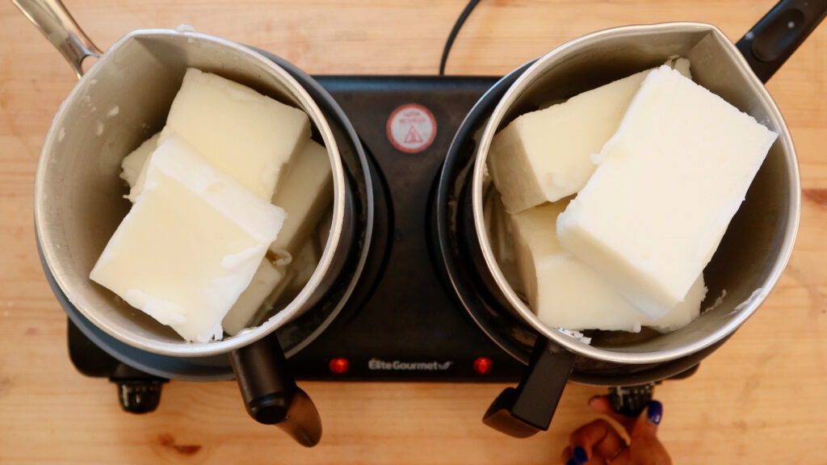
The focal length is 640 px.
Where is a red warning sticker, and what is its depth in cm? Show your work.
Location: (411, 128)
Edge pixels: (392, 144), (430, 111)
Apparent size = sqrt((430 - 392)**2 + (144 - 111)**2) = 50 px
True size ~ 3.7 cm
Depth = focal length * true size / apparent size = 640 * 3.7 / 50 = 47.4 cm
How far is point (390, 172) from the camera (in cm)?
47.8
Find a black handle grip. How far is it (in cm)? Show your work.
Location: (274, 391)
Edge pixels: (243, 347), (313, 445)
Apparent size = sqrt((313 - 243)**2 + (445 - 347)**2) = 120 px
True size ~ 6.4 cm
Depth = focal length * true size / apparent size = 640 * 6.4 / 120 = 34.1 cm
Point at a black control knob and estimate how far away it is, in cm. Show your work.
Location: (136, 389)
Edge pixels: (113, 370), (157, 405)
Apparent size = sqrt((157 - 113)**2 + (405 - 370)**2) = 56 px
True size ~ 4.3 cm
Depth = focal length * true size / apparent size = 640 * 4.3 / 56 = 49.1 cm
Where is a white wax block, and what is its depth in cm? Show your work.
Location: (664, 190)
Edge pixels: (615, 287), (714, 96)
Apparent size = sqrt((714 - 615)**2 + (287 - 96)**2) = 215 px
True size ~ 11.9 cm
Depth = focal length * true size / apparent size = 640 * 11.9 / 215 = 35.4 cm
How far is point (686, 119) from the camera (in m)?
0.36
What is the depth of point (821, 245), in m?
0.52
